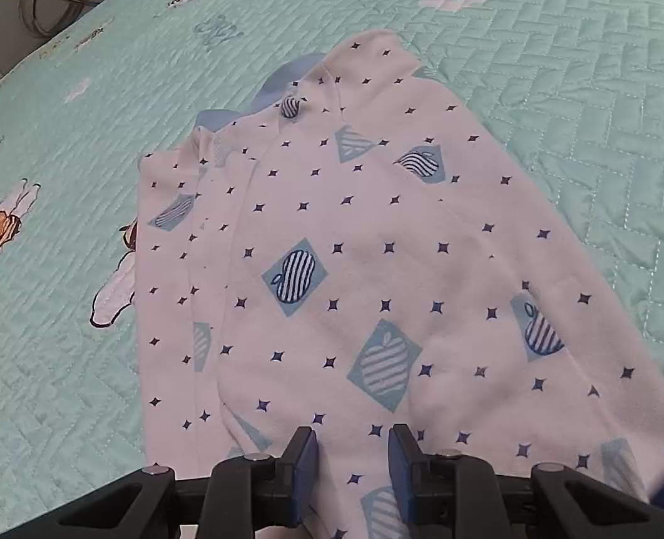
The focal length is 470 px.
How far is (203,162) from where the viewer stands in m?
0.268

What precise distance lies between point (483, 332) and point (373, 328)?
4.0cm

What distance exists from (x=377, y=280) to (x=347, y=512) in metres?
0.085

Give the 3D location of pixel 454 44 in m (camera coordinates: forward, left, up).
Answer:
(0.270, -0.077, 0.148)

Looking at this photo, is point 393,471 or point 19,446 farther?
point 19,446

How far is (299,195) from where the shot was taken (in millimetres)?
212

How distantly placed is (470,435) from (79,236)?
0.981 ft

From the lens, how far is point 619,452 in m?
0.110

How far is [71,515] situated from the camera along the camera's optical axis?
0.224 ft

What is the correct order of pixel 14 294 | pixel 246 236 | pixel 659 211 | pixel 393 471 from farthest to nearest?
pixel 14 294 → pixel 246 236 → pixel 659 211 → pixel 393 471

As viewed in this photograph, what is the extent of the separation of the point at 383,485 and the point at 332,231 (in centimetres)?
10.3

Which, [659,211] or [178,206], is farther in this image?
[178,206]

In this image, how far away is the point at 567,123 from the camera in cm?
19.9

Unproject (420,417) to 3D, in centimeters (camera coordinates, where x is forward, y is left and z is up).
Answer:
(14.2, -2.8, -4.7)

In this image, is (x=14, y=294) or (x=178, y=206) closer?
(x=178, y=206)

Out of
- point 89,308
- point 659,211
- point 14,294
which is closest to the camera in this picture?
point 659,211

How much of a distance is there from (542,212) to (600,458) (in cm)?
9.5

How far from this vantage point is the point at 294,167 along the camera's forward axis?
0.741 ft

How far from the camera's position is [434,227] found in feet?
0.579

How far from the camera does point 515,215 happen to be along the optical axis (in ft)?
0.557

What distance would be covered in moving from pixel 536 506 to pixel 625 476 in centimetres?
4.8

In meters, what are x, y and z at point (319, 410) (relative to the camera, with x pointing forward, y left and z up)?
(0.157, 0.005, -0.049)

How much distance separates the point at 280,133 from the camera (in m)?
0.251
